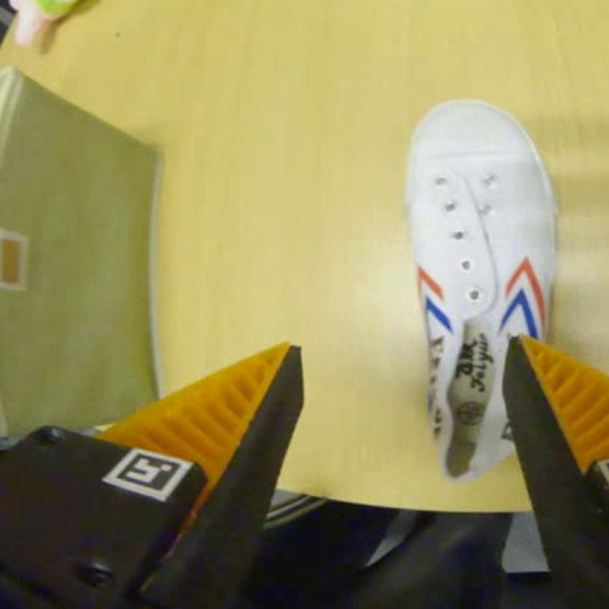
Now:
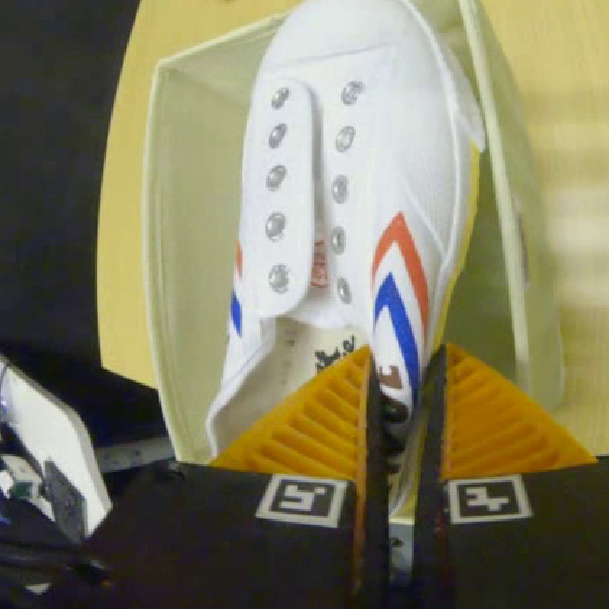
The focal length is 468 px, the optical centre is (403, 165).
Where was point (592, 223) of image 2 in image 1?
[166, 268]
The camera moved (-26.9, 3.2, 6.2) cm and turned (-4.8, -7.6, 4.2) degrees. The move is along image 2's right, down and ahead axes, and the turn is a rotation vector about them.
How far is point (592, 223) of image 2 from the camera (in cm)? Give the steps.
Match in image 1: (166, 268)
Lens distortion: too large to triangulate
Estimated depth: about 30.2 cm
